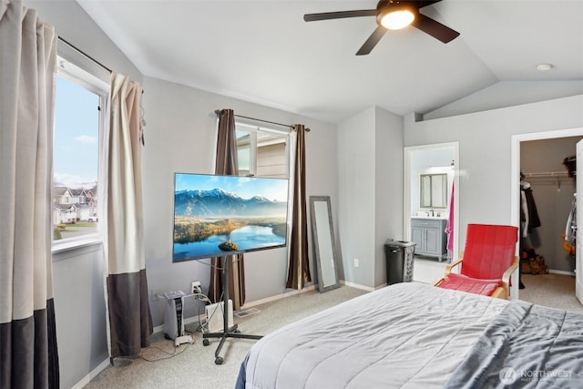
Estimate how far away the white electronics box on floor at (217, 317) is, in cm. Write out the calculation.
Endpoints: (219, 301), (219, 331)
Real size ≈ 28.8 cm
Size in the image = 331 - 301 = 30 px
Focal length ≈ 330 px
Depth = focal length × real size / size in the image = 330 × 28.8 / 30 = 316.8 cm
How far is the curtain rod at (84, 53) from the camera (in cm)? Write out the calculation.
Endpoints: (57, 37), (111, 72)
Real size ≈ 42.4 cm
Size in the image = √((111 - 57)² + (72 - 37)²) = 64 px
Depth = focal length × real size / size in the image = 330 × 42.4 / 64 = 218.6 cm
